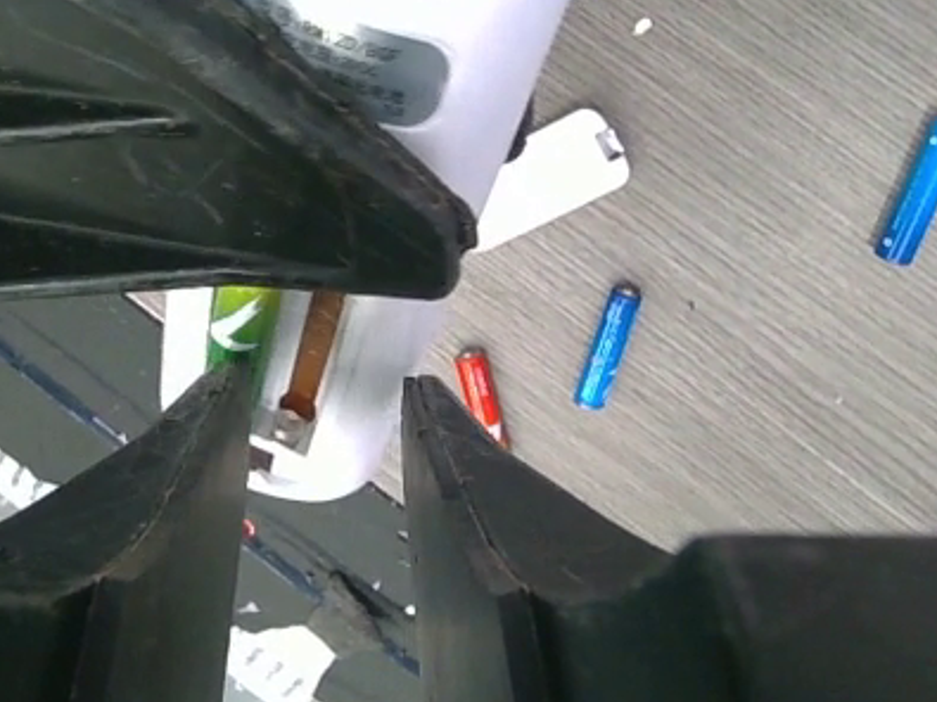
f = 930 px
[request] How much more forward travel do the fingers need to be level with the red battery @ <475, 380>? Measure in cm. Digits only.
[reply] 9.7
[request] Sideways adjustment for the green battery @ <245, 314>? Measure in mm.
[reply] left: 11
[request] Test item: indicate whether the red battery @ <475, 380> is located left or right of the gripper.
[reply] right
